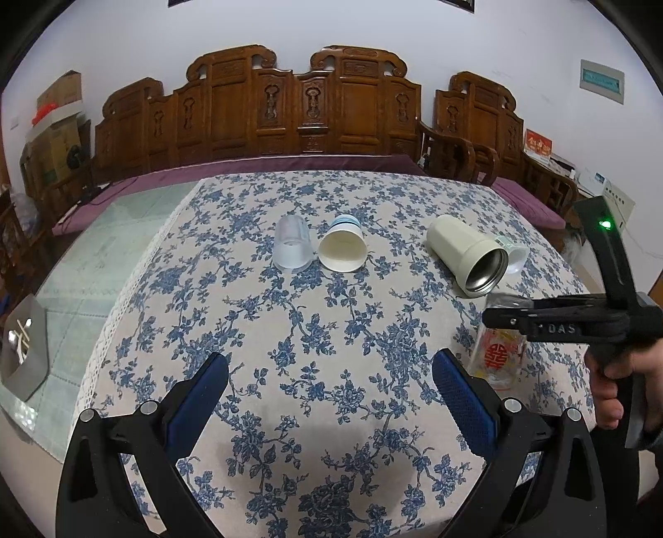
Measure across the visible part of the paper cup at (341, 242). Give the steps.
True size ≈ 6.9 cm
Opposite edges: (325, 233), (366, 257)
Size in the image = √((366 − 325)² + (257 − 233)²) = 48 px
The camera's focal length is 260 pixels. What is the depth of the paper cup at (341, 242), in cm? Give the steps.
Distance from the camera = focal length × true size ÷ size in the image = 260 × 6.9 ÷ 48 = 37.4 cm
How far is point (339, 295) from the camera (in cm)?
34.8
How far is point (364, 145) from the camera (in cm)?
123.0
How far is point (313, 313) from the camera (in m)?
0.32
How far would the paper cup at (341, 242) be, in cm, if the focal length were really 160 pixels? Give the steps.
Distance from the camera = focal length × true size ÷ size in the image = 160 × 6.9 ÷ 48 = 23.0 cm
